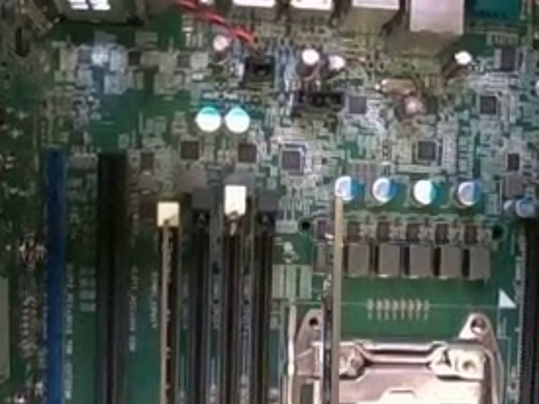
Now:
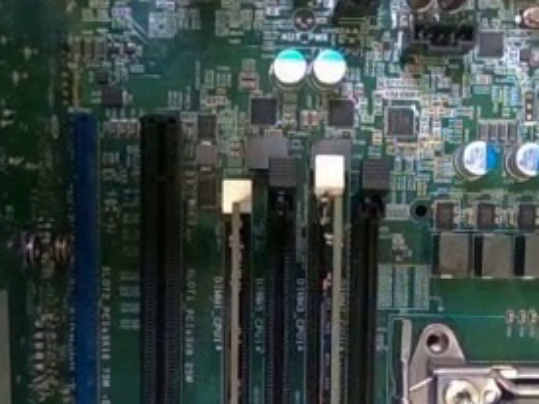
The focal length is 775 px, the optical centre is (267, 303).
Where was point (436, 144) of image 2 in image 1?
[316, 177]
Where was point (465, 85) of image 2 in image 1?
[338, 134]
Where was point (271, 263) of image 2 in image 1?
[193, 263]
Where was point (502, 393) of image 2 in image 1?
[363, 360]
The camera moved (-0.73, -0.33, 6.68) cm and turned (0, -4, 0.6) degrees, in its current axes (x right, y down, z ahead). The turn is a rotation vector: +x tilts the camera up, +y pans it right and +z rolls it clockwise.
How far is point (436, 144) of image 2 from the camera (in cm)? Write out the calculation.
Match in image 1: (316, 177)
Lens distortion: small
Without the rotation = (316, 177) rotated by (0, 4, -0.6) degrees = (369, 175)
Shift in x = 369 − 436 = -67 px
Pixels from centre = 369 − 267 = 102 px
Depth = (focal length × move right − pixels from centre × move ahead) ÷ shift = (775 × (-0.73) − 102 × 6.68) ÷ (-67) = (-565.75 − 681.36) ÷ (-67) = -1247.11 ÷ (-67) = 18.6 cm
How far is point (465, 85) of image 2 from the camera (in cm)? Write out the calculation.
Match in image 1: (338, 134)
Lens distortion: small
Without the rotation = (338, 134) rotated by (0, 4, -0.6) degrees = (391, 131)
Shift in x = 391 − 465 = -74 px
Pixels from centre = 391 − 267 = 124 px
Depth = (focal length × move right − pixels from centre × move ahead) ÷ shift = (775 × (-0.73) − 124 × 6.68) ÷ (-74) = (-565.75 − 828.32) ÷ (-74) = -1394.07 ÷ (-74) = 18.8 cm
